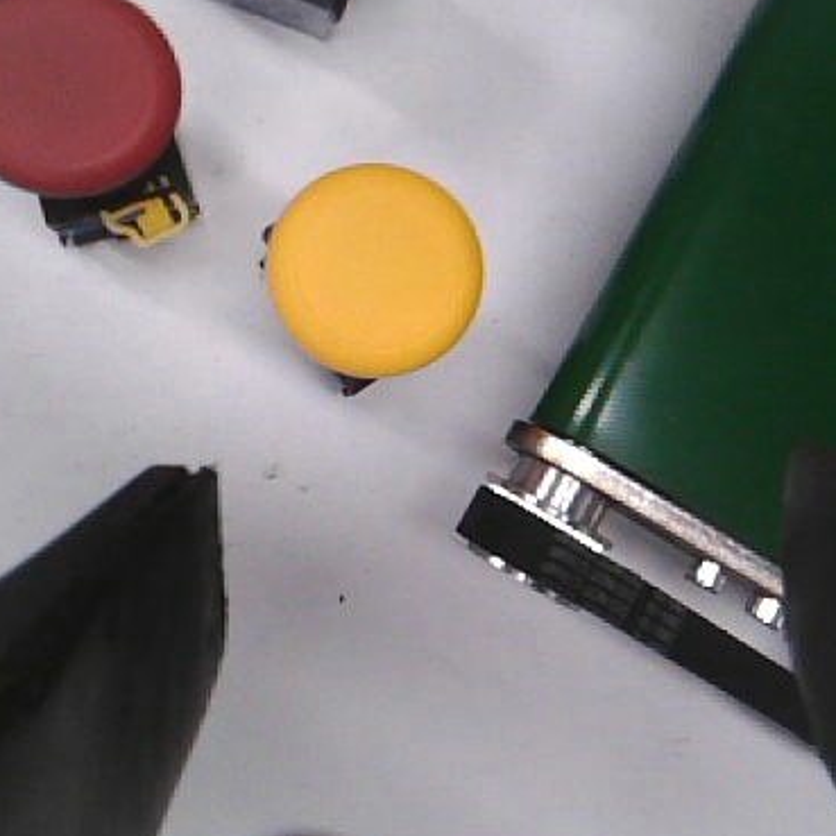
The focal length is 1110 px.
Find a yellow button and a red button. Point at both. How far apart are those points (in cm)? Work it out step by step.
Yellow button: pixel (377, 263), depth: about 19.5 cm
Red button: pixel (60, 75), depth: about 19.0 cm
Offset across the image: about 6.2 cm
Depth offset = 19.5 - 19.0 = 0.5 cm
Total distance = sqrt(offset across the image^2 + depth offset^2) = sqrt(6.2^2 + 0.5^2) = 6.2 cm
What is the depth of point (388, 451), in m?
0.266
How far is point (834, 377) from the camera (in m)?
0.216
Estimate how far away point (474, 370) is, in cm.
27.2
